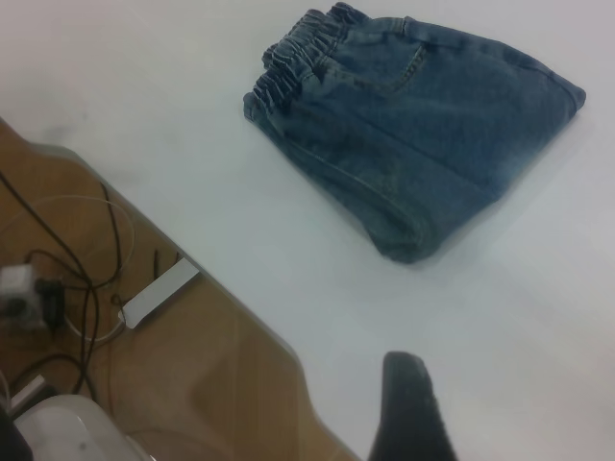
Operator: Say whether the white power strip is located less than 3 meters from the camera that shot this.
Robot: Yes
Operator: Find the pants. Give the pixel, then the depth in metres.
Robot: [423, 135], 0.500 meters
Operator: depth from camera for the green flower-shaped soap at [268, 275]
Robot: No green flower-shaped soap visible
Operator: What depth would a depth sensor at the camera report for pixel [532, 403]?
Robot: 0.424 meters
